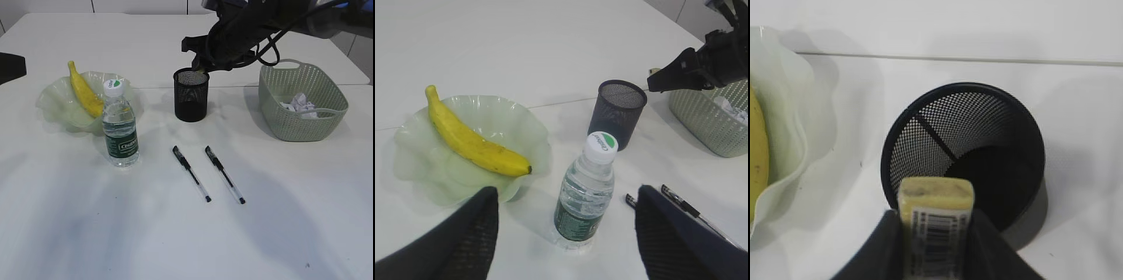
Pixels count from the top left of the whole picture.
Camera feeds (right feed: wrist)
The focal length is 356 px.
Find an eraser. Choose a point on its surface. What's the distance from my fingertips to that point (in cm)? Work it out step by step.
Where the fingertips would meet: pixel (931, 220), depth ≈ 12.1 cm
Eraser: pixel (936, 228), depth ≈ 10.4 cm
Ahead = object depth - fingertip depth = 10.4 - 12.1 = -1.7 cm
Right of the fingertips ≈ 0.1 cm
Down from the fingertips ≈ -0.1 cm
Total distance = √(ahead² + right² + down²) = √((-1.7)² + 0.1² + (-0.1)²) = 1.7 cm
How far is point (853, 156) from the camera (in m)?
0.318
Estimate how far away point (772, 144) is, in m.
0.351
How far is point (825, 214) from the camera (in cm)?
30.6
